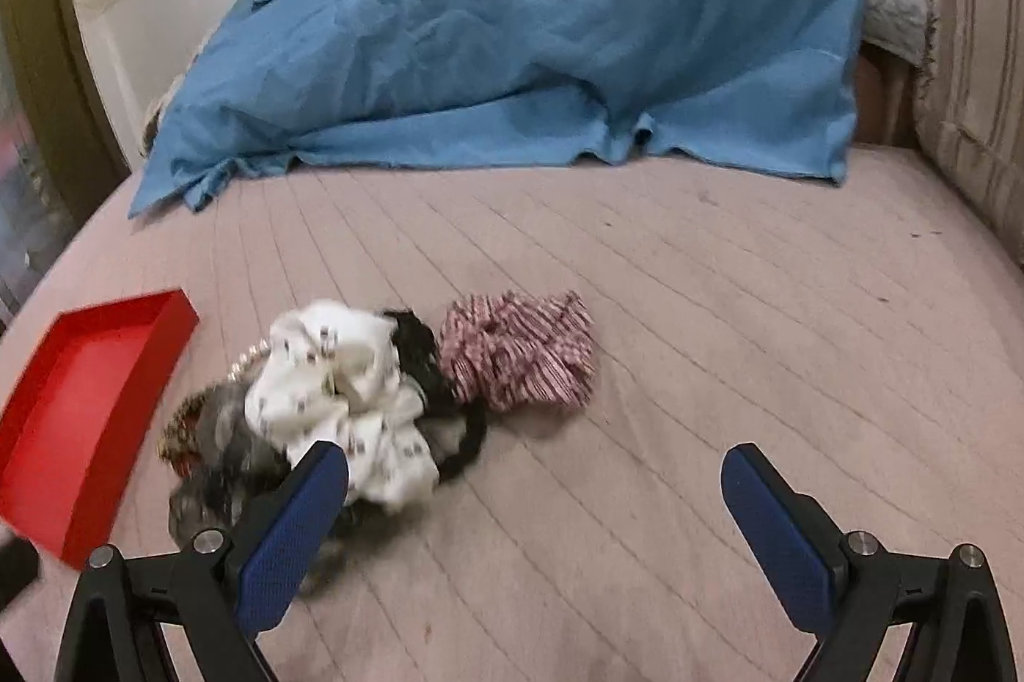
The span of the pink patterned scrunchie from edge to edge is 7.7 cm.
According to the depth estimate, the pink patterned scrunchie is 21.0 cm from the camera.
